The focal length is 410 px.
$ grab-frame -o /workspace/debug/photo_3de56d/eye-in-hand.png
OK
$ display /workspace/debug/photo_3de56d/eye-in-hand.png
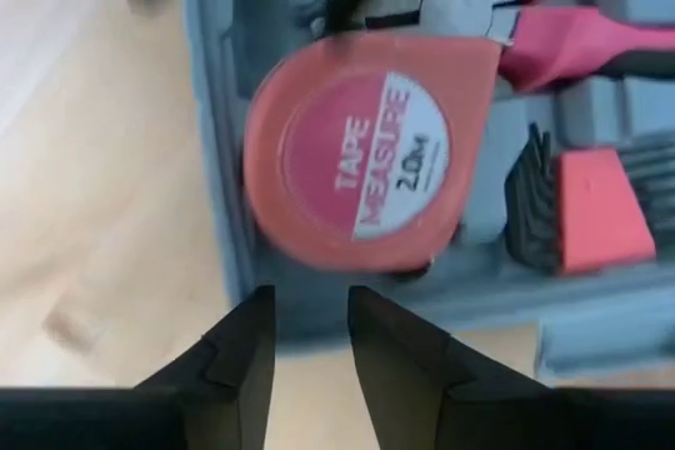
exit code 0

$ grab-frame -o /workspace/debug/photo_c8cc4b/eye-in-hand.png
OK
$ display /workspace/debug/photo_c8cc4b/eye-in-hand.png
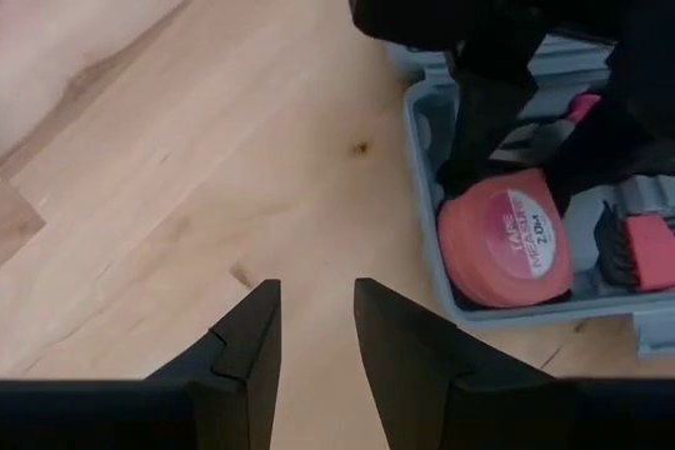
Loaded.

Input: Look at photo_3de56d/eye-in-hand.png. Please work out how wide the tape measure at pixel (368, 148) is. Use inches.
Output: approximately 2.3 inches
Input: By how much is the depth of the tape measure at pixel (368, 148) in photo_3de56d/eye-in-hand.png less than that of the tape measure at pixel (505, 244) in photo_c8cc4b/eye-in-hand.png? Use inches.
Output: 3.3 inches
